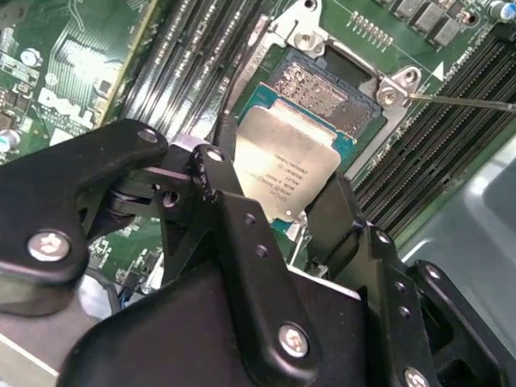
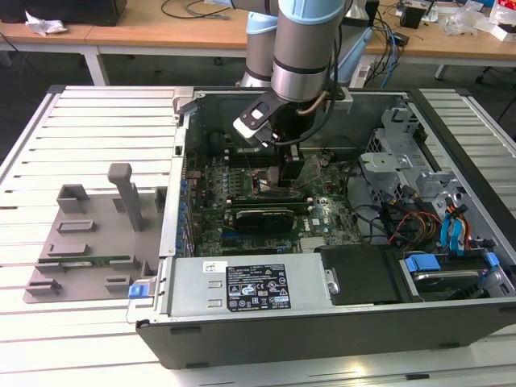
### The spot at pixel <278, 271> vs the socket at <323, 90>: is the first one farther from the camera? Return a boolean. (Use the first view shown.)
false

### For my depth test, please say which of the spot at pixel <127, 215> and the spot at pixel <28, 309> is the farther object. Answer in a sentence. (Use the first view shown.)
That would be the spot at pixel <127, 215>.

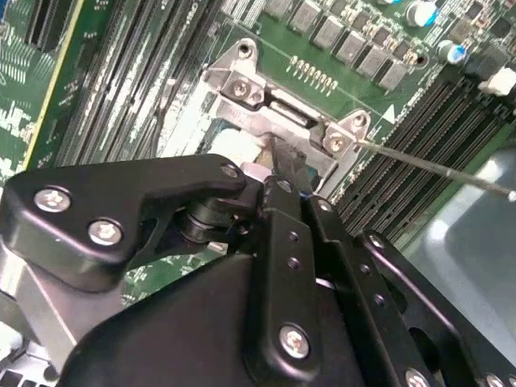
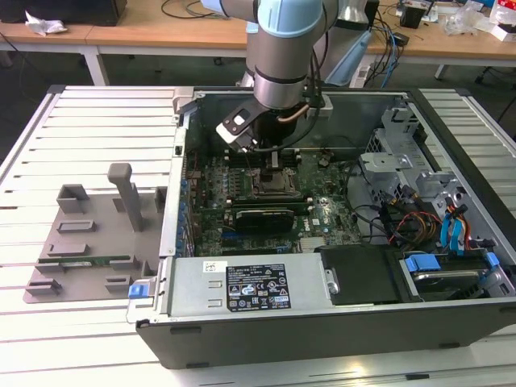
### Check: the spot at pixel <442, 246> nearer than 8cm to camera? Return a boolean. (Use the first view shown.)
false

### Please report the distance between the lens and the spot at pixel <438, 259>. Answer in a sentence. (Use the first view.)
Its depth is about 19cm.

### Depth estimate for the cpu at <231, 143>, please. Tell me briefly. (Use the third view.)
Estimated at 15cm.

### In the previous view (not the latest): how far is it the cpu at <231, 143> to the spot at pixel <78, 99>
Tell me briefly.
roughly 7cm

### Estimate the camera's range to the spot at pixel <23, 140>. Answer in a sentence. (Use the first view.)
The depth is 18cm.

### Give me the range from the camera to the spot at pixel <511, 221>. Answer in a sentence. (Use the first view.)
The camera is 17cm from the spot at pixel <511, 221>.

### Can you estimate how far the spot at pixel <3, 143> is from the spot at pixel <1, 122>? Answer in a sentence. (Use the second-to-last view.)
That's roughly 1cm.

